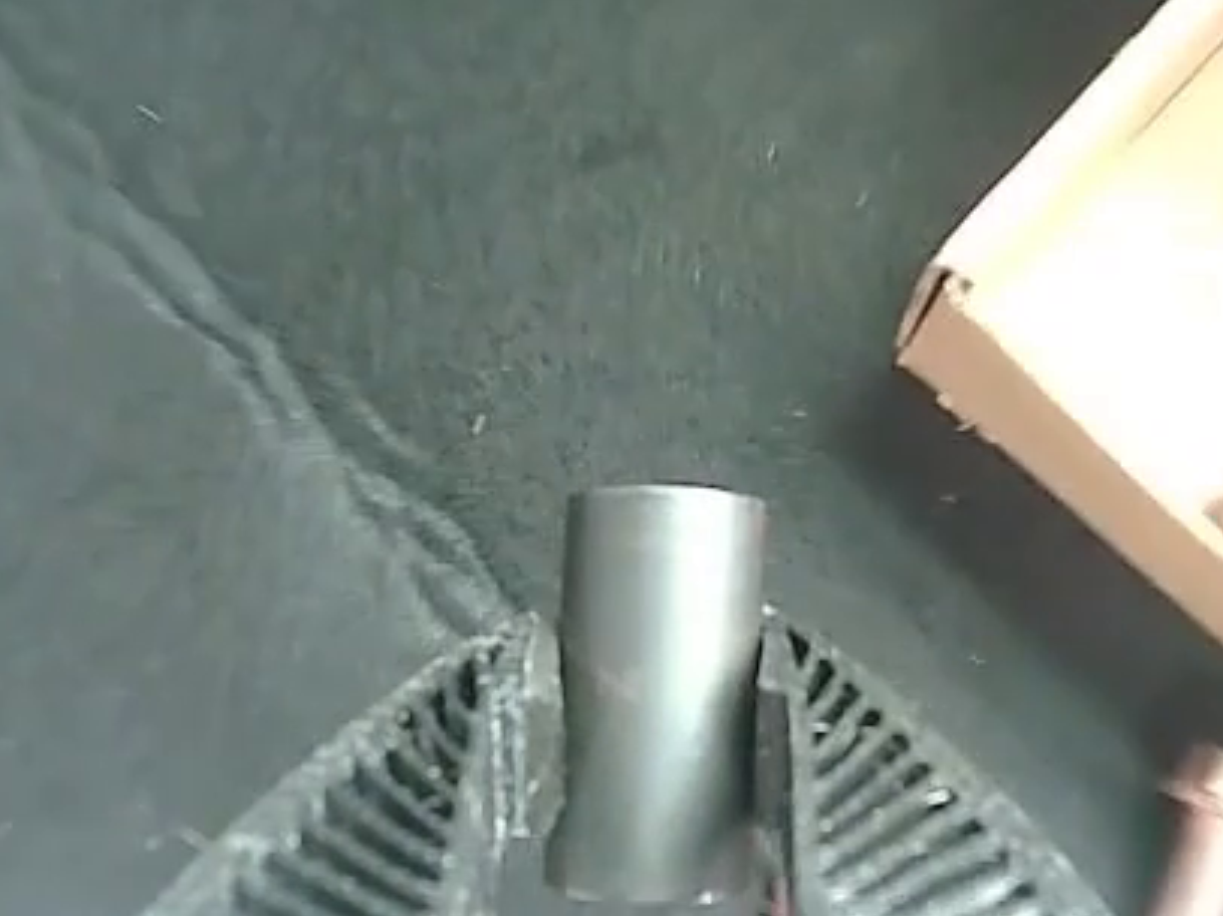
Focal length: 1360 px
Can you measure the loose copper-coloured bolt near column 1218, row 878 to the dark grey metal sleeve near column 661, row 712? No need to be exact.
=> 13 centimeters
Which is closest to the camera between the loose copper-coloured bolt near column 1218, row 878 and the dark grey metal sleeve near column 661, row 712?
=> the dark grey metal sleeve
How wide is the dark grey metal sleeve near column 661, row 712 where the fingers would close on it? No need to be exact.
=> 2 centimeters
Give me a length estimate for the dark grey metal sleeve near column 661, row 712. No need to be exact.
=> 4 centimeters
